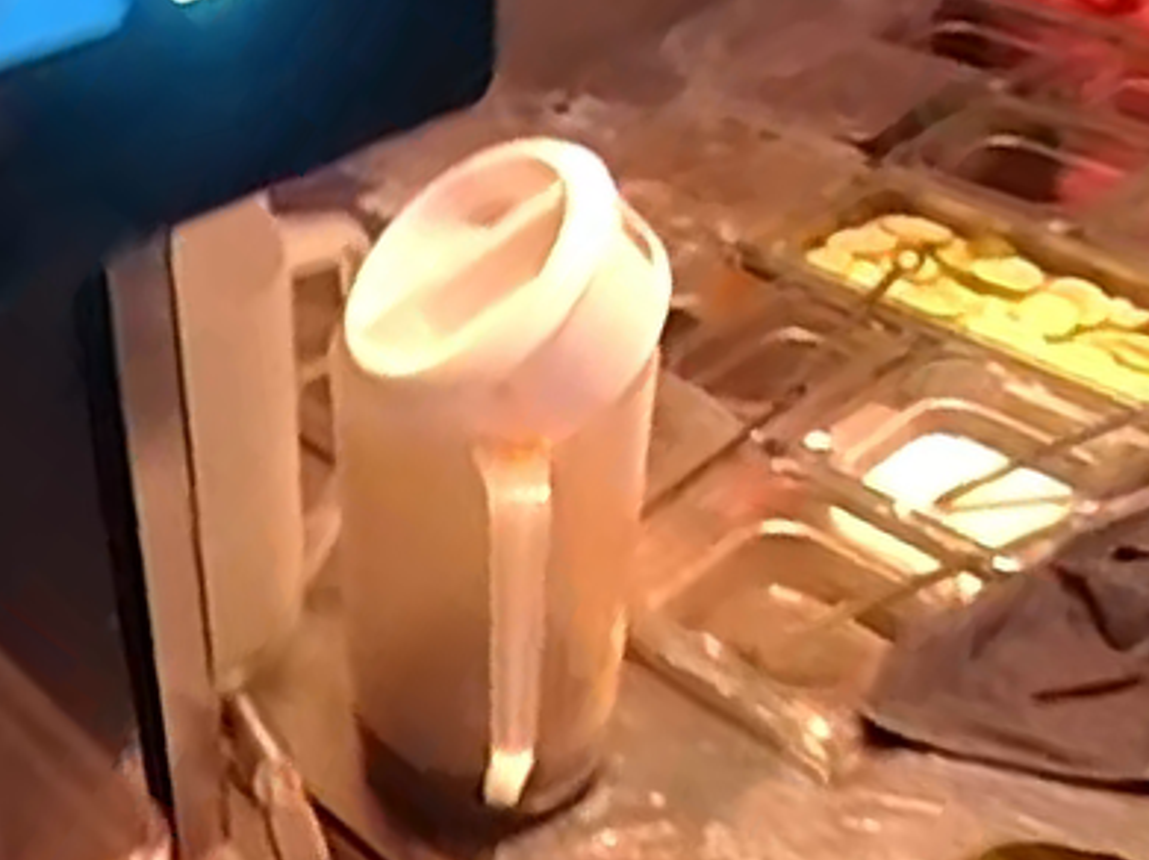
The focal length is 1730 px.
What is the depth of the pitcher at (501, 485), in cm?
73.8
